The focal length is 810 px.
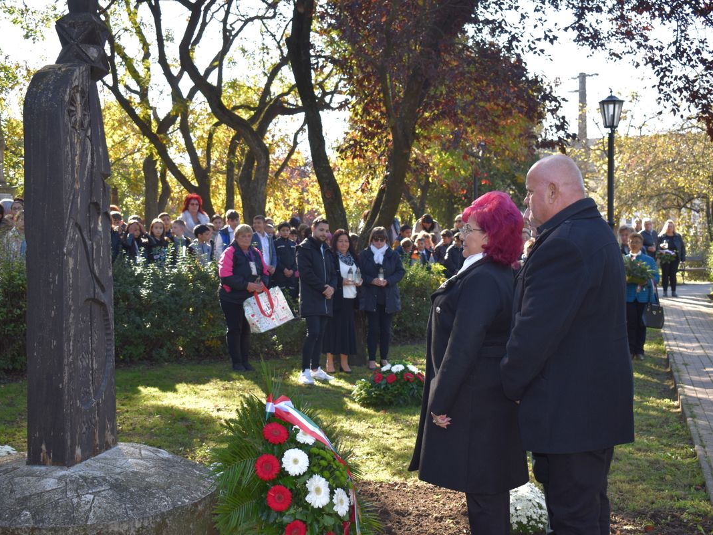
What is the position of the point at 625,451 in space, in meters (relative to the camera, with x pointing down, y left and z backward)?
(1.72, -2.51, -7.60)

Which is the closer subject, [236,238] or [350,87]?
[236,238]

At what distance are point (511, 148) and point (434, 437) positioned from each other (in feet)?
44.2

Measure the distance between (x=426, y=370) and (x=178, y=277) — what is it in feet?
27.8

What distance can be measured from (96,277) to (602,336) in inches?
110

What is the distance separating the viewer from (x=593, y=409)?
3745 millimetres

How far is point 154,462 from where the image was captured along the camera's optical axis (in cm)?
474

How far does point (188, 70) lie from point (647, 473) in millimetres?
13820

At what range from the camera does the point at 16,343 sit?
10515mm

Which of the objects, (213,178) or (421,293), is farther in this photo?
(213,178)

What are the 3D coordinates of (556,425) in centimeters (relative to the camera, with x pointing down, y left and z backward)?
(72, -92, -372)

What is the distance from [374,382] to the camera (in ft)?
30.9

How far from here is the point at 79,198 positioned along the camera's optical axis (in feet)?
14.8

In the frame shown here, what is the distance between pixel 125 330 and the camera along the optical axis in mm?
11420

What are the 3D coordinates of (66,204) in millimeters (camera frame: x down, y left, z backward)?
(-339, 1574, -4386)

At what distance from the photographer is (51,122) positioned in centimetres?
439

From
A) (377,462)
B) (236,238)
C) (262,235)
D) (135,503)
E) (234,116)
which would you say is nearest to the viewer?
(135,503)

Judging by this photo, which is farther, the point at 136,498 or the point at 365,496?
the point at 365,496

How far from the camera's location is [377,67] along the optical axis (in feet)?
41.2

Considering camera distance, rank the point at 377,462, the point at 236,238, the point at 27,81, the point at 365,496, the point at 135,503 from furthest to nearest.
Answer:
the point at 27,81 → the point at 236,238 → the point at 377,462 → the point at 365,496 → the point at 135,503

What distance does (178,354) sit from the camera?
12.2m

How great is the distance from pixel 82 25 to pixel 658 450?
20.2ft

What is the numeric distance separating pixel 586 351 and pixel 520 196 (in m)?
40.3
